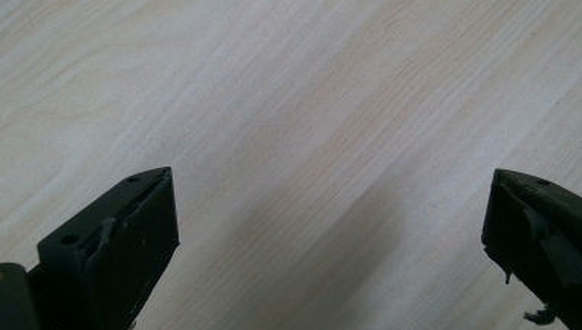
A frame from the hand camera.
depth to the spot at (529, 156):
14cm
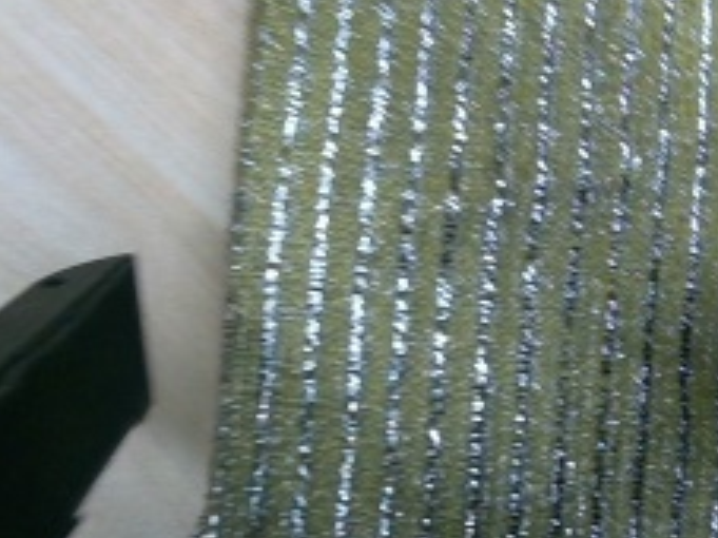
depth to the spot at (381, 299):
10cm
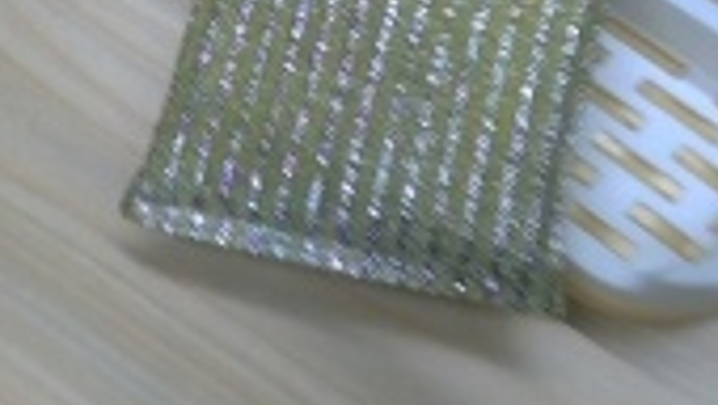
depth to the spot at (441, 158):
19cm
